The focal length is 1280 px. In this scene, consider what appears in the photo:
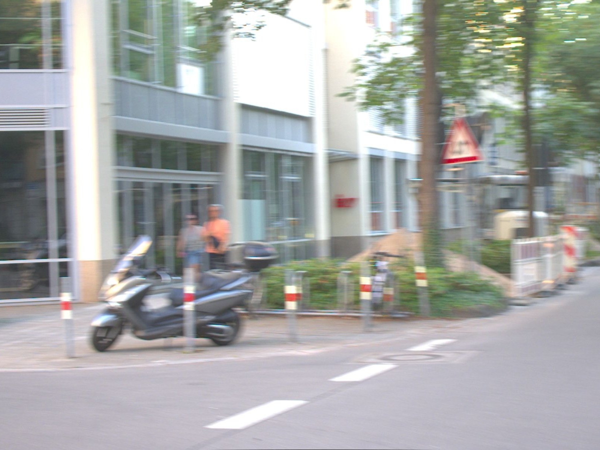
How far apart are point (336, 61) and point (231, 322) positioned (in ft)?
65.5

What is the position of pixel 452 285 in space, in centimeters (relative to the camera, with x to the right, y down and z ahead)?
(231, 91, 1948)

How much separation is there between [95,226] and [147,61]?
265 inches

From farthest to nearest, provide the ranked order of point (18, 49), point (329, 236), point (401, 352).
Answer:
point (329, 236) → point (18, 49) → point (401, 352)

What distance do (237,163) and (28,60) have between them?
20.7 feet

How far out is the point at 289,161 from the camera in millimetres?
32233

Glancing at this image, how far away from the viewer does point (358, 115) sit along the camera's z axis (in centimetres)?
3850

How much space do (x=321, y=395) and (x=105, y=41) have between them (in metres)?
12.8

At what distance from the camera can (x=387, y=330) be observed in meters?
17.3

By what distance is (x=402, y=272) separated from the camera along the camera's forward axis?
18.9 meters

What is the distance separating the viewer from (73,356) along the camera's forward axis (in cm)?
1495

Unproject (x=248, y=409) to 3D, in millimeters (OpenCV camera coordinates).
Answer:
(-403, 1421, 9953)

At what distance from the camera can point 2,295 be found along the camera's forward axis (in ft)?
72.2

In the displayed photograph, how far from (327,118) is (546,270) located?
39.8ft

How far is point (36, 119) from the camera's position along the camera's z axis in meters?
22.1

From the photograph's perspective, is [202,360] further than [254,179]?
No

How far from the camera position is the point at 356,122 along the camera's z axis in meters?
38.5

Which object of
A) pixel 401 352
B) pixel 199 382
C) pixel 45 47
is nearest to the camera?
pixel 199 382

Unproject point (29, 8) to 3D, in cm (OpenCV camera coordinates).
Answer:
(-576, -459, 2745)

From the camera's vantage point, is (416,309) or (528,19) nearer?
(416,309)

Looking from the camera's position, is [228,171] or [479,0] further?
[479,0]

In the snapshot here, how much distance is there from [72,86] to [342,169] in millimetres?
17233

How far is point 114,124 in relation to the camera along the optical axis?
22.5 meters
